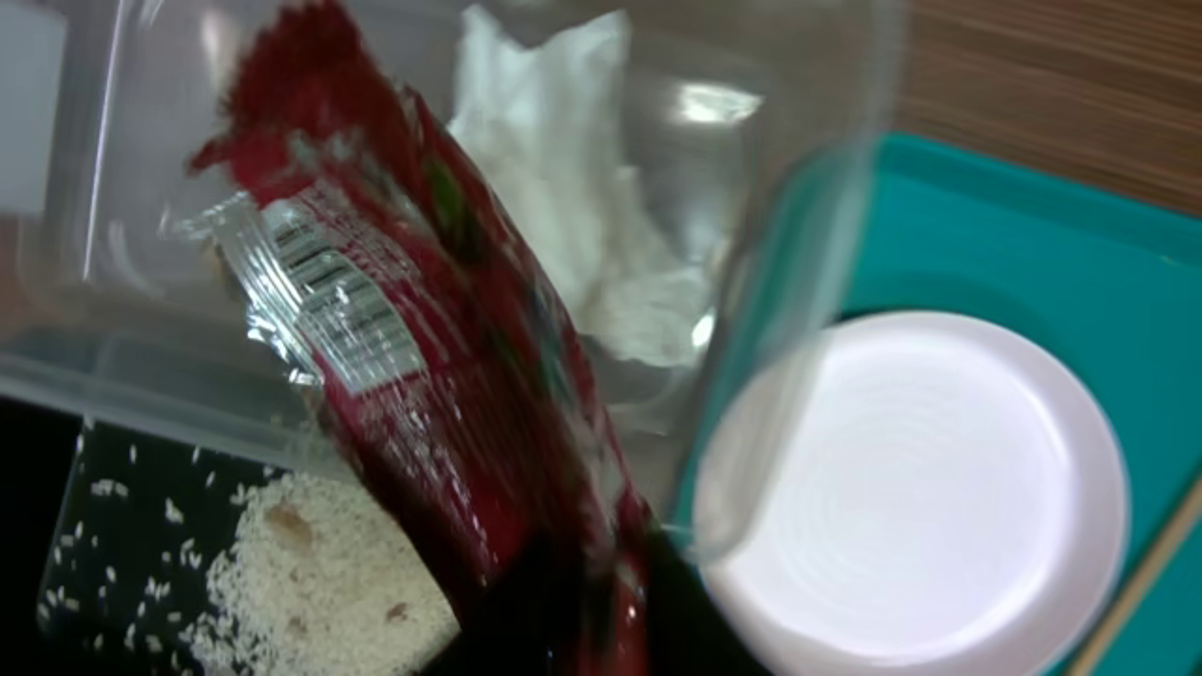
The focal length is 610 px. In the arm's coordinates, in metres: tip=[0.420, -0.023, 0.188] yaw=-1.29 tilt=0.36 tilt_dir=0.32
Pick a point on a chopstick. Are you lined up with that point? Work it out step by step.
Chopstick: pixel (1174, 532)
Spot straight below the gripper: (608, 375)
Offset right in the image ~ 0.270 m
Offset up in the image ~ -0.075 m
Image right, in the arm's axes = (cos(yaw), sin(yaw)) = (cos(-1.29), sin(-1.29)) = (0.277, -0.961)
Image up, in the arm's axes = (-sin(yaw), cos(yaw)) = (0.961, 0.277)
Move = offset right * image right + offset up * image up = 0.270 * (0.277, -0.961) + (-0.075) * (0.961, 0.277) = (0.003, -0.280) m
Goal = tip + move = (0.420, -0.023) + (0.003, -0.280) = (0.423, -0.303) m
Distance to move = sqrt(0.003**2 + (-0.280)**2) = 0.280 m
Lined up (within 0.02 m)? 0.280 >= 0.02, so no
